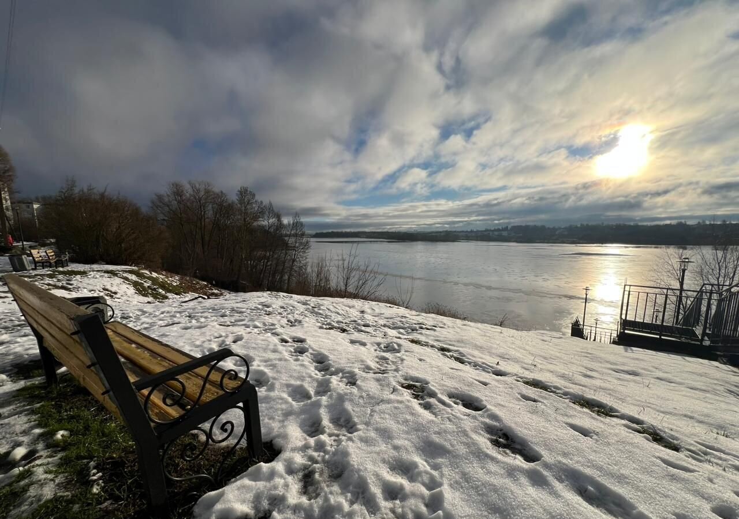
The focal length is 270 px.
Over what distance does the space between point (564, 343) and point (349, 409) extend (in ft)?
18.8

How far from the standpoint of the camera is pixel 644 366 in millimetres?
4879

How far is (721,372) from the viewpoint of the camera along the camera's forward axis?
5.01 m

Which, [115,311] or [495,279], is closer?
[115,311]

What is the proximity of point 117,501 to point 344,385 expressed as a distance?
187 centimetres

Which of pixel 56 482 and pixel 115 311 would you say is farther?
pixel 115 311

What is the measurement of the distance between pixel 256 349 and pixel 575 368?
16.2ft

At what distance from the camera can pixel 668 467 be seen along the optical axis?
1995 mm

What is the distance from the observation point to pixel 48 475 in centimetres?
173

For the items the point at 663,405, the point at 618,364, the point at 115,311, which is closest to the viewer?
the point at 663,405

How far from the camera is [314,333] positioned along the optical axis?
485 centimetres

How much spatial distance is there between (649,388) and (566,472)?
10.6 ft

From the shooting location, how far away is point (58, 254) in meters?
14.5

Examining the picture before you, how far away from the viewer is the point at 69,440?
2.02 m

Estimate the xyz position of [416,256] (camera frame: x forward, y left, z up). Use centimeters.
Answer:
(5478, -939, 63)

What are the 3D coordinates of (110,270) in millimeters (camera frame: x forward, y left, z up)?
(12031, 11351, -494)

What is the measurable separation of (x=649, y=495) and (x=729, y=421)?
2.46 meters

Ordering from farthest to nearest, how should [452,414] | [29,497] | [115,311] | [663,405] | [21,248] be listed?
[21,248] → [115,311] → [663,405] → [452,414] → [29,497]

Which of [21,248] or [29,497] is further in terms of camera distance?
[21,248]

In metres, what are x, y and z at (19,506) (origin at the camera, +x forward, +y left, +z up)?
(1.53, 1.95, -1.38)

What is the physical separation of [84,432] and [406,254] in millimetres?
57946

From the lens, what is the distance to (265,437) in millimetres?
2256

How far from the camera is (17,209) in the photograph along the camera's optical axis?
26.3 metres
